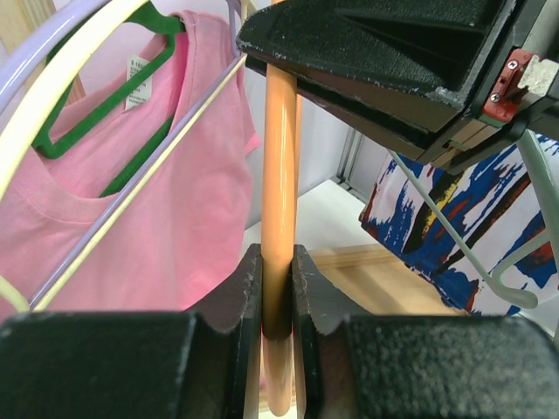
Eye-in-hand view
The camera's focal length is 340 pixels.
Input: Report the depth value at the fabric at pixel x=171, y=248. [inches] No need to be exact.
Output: 15
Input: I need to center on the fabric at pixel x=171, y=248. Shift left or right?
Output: left
